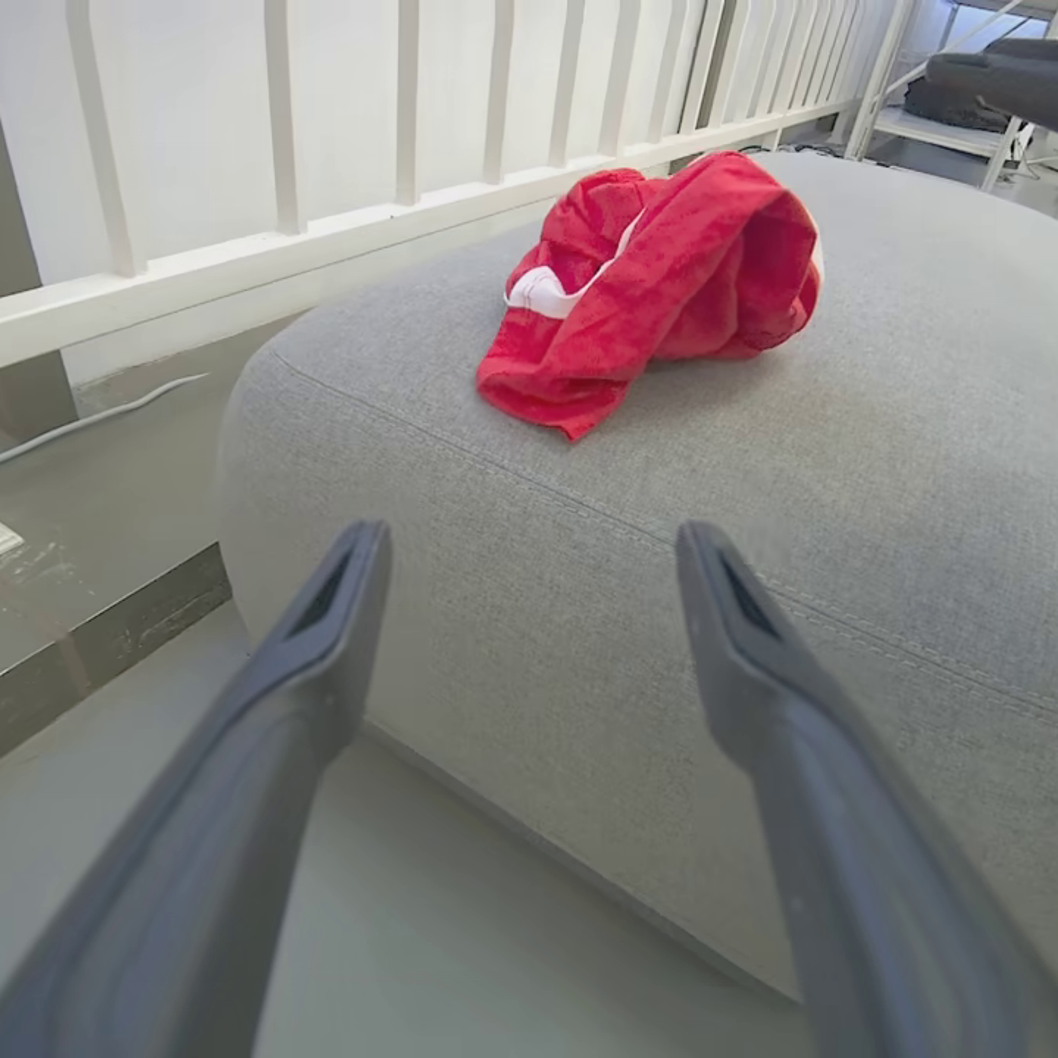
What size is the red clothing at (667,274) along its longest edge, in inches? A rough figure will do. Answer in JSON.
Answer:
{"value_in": 7}
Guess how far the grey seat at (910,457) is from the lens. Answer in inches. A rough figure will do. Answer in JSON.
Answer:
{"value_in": 14}
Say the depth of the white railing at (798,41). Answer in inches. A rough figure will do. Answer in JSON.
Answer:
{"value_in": 82}
